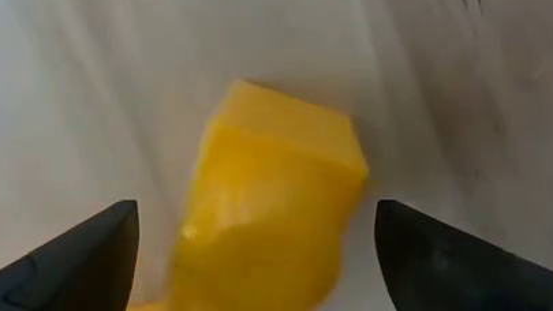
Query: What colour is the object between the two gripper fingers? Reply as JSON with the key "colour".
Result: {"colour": "yellow"}
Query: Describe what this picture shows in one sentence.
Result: A blurry close-up shows a yellow, block-like object on a pale, streaky surface, with a dark gripper finger on each side.
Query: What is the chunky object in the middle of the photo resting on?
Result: a pale, streaky surface
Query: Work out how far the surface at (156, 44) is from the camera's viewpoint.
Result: 11.5 cm
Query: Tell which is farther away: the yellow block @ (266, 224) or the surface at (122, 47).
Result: the surface at (122, 47)
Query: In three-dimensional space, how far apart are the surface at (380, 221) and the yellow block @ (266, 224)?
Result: 3.3 cm
